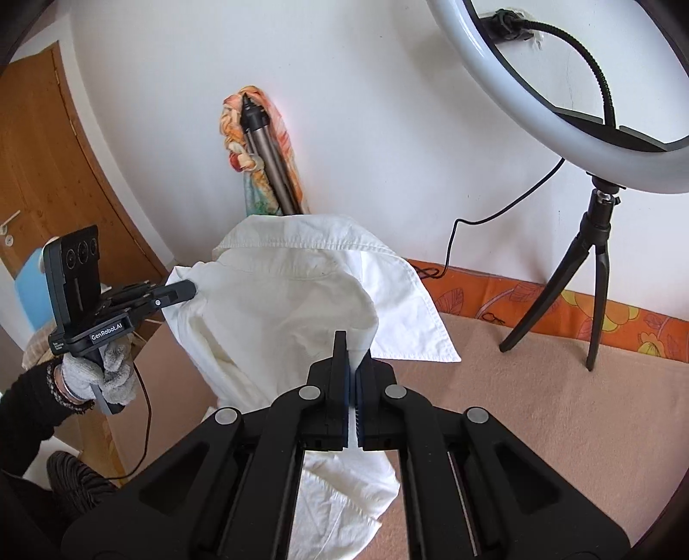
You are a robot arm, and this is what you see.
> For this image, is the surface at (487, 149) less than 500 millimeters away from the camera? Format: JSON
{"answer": true}
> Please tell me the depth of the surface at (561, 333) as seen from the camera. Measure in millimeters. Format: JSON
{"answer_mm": 249}
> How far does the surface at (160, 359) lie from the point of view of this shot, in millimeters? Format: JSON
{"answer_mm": 435}
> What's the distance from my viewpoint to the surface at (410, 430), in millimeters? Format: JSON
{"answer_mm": 60}
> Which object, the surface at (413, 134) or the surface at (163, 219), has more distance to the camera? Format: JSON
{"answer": "surface at (163, 219)"}
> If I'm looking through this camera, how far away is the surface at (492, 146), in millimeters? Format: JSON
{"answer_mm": 233}
